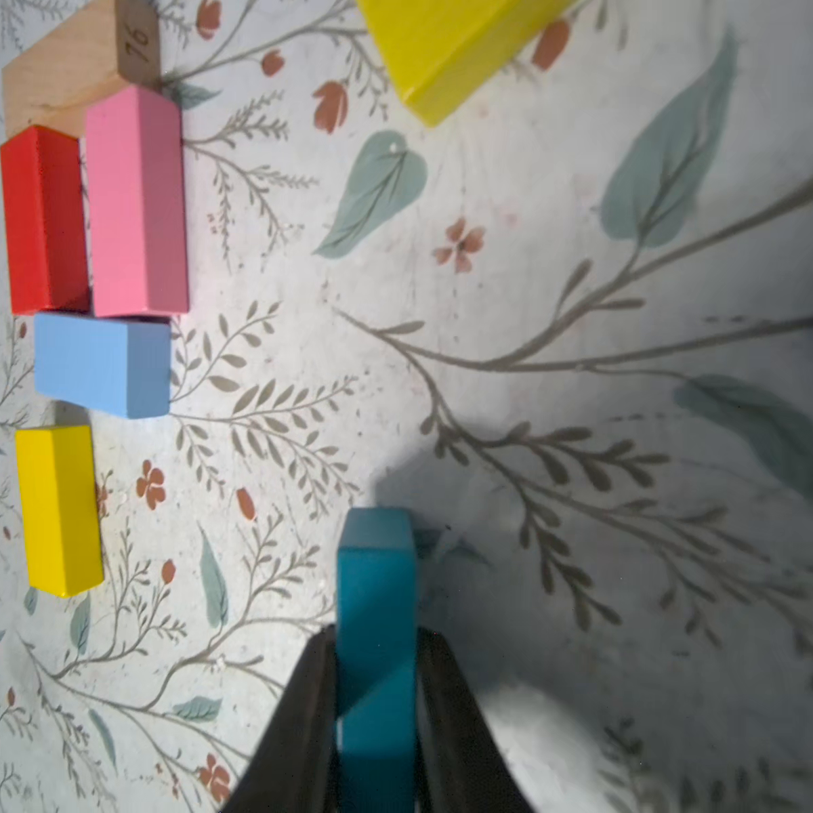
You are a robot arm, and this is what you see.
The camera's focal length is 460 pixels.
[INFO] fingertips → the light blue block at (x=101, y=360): 122 mm.
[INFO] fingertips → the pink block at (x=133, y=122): 149 mm.
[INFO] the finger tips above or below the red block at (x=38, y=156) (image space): Below.
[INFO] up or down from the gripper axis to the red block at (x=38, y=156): Up.
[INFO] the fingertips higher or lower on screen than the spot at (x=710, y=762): Higher.
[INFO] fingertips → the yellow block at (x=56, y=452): 148 mm.
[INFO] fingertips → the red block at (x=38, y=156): 192 mm.
